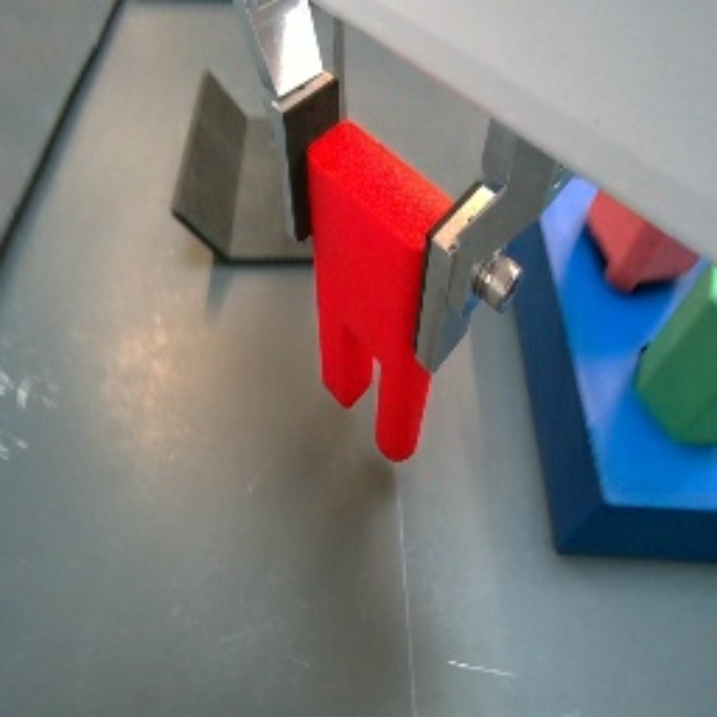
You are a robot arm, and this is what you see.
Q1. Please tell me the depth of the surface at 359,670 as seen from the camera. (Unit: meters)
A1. It's roughly 0.188 meters from the lens.

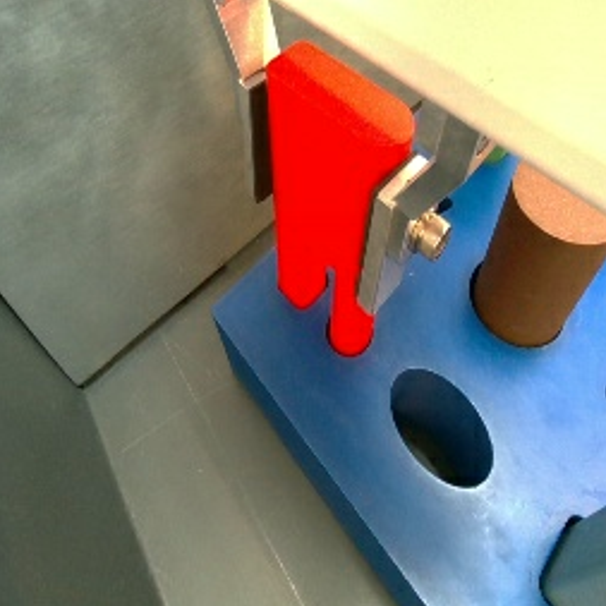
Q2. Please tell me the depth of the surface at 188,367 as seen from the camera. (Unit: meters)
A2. It's roughly 0.238 meters from the lens.

